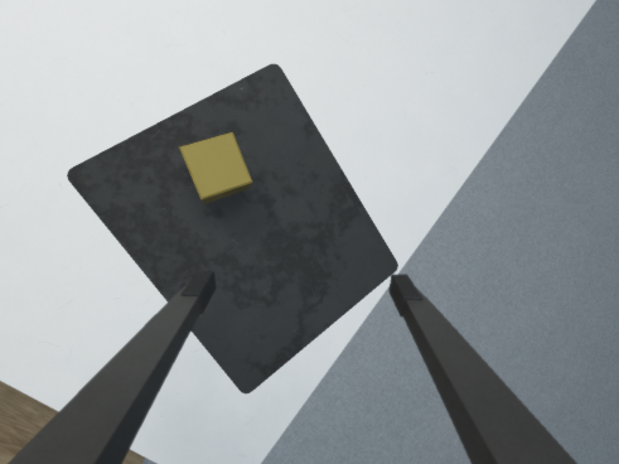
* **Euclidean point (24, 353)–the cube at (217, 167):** 214mm
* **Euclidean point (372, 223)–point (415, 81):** 174mm
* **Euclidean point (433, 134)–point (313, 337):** 272mm
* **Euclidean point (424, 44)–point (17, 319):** 477mm
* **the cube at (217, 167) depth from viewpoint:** 214mm
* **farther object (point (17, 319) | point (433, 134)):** point (433, 134)
